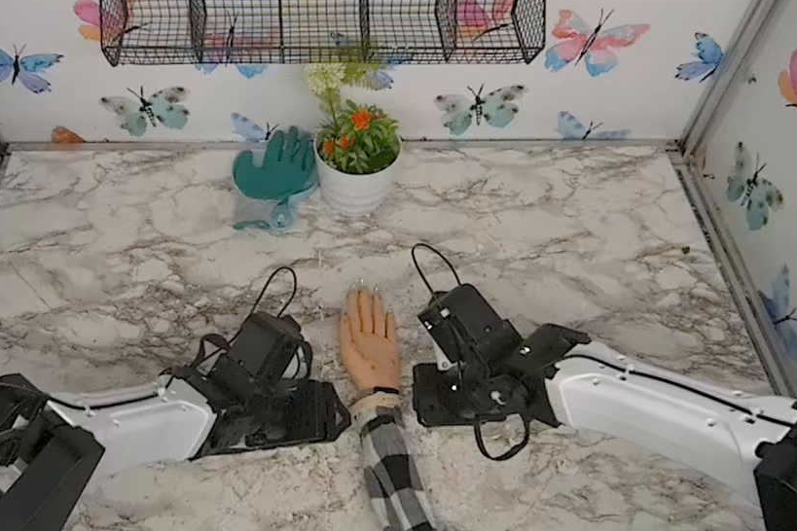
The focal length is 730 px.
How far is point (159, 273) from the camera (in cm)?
107.5
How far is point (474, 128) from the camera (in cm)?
124.8
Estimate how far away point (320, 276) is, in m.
1.07
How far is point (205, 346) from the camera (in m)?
0.74
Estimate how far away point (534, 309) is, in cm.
103.7
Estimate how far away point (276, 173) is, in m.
1.18
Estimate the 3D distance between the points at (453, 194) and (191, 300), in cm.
44.7
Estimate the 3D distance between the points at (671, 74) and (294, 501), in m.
0.88
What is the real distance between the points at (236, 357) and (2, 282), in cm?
50.1
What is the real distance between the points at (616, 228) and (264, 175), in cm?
55.5
